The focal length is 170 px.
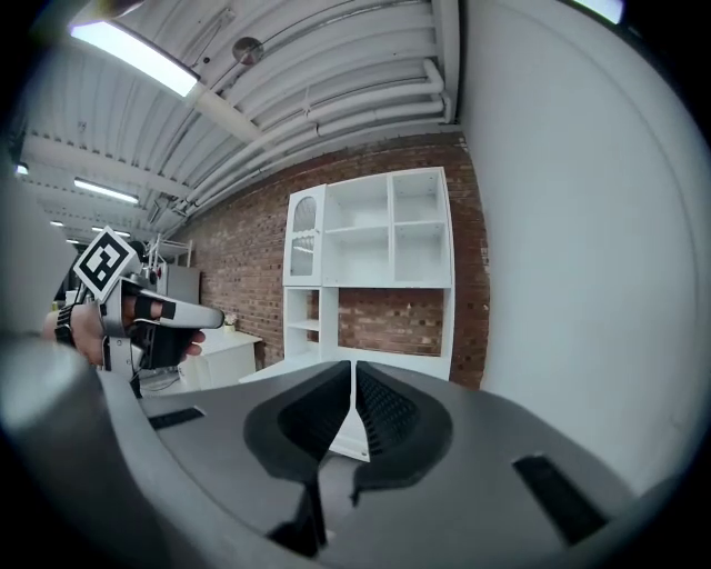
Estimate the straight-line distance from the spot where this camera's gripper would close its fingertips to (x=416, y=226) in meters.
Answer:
0.84

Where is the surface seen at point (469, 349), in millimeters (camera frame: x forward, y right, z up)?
(926, 728, -454)

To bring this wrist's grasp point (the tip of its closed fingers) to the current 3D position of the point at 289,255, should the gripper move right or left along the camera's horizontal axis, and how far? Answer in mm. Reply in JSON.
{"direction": "left", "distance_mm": 439}

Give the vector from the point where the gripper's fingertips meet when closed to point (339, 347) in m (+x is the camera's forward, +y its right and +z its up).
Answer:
(1.020, -0.125, -0.423)

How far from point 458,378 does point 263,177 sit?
8.854 ft

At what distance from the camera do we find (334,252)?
109.0 cm

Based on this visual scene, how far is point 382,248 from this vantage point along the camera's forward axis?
1.07 metres

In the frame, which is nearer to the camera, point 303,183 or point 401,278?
point 401,278

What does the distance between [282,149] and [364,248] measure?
1.25 m

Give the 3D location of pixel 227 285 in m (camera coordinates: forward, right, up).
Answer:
(1.736, -1.603, -0.060)

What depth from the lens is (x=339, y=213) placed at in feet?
3.77

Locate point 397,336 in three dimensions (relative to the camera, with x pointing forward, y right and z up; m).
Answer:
(1.089, 0.267, -0.383)

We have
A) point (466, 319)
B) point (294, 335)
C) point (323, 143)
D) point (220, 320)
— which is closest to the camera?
point (220, 320)

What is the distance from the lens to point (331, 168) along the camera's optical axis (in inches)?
53.16

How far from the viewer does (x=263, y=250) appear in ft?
5.06

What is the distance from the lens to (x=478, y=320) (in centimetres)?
92.2

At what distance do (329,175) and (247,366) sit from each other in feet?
6.26

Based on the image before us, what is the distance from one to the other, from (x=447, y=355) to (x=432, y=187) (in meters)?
0.97

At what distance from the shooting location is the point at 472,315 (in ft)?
3.08

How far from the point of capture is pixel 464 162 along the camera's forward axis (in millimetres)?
978

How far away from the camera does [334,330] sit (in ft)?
3.60

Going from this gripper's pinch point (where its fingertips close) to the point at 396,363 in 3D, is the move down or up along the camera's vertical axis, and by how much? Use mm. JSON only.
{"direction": "down", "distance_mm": 455}

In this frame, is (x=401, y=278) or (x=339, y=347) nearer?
(x=401, y=278)

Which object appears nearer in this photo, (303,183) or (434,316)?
(434,316)

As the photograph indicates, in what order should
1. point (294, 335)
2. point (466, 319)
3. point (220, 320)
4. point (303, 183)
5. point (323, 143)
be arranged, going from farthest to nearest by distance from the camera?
point (303, 183), point (323, 143), point (294, 335), point (466, 319), point (220, 320)

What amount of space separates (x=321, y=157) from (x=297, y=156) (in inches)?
9.82

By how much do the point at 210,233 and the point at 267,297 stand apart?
1701 millimetres
